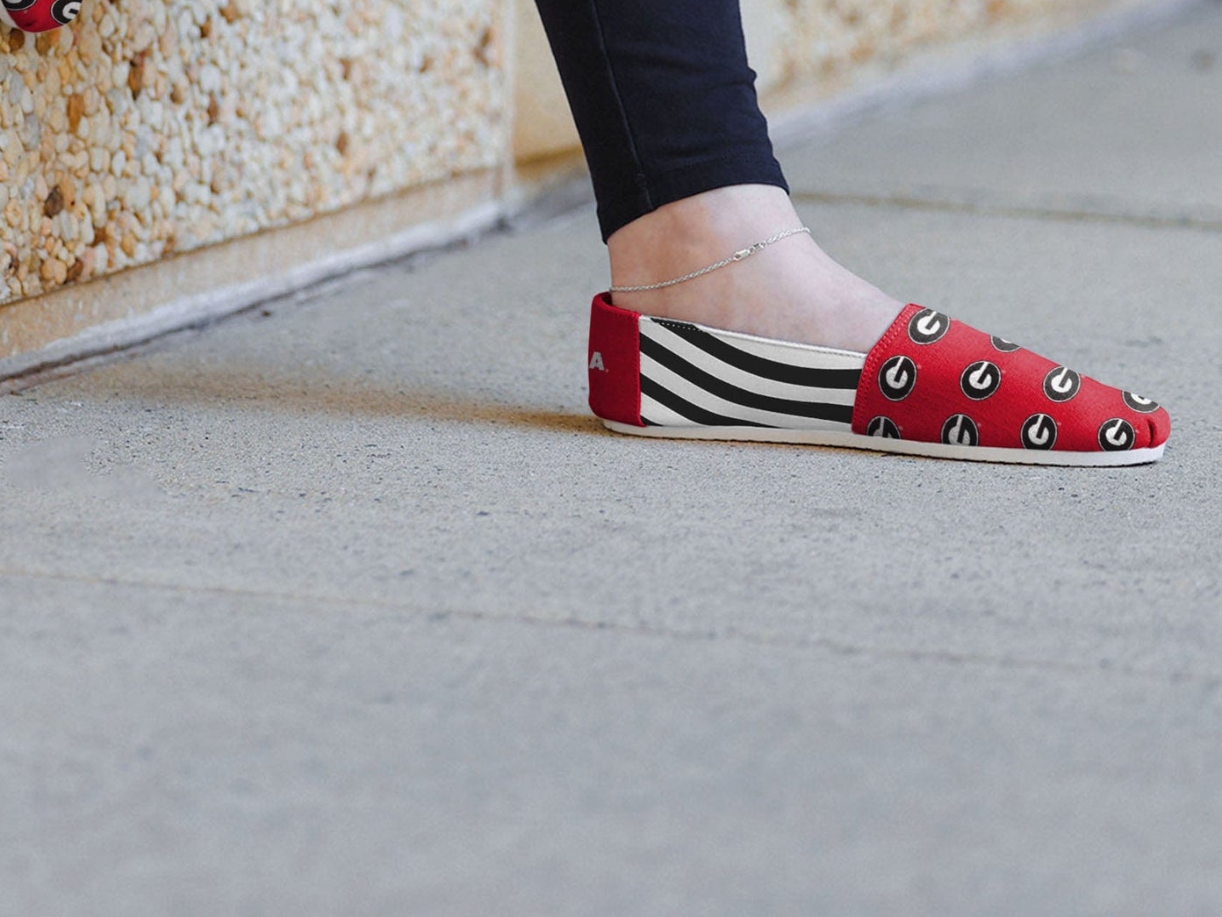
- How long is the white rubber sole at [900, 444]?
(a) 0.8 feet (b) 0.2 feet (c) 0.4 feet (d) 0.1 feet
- a
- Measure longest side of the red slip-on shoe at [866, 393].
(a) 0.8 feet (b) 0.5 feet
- a
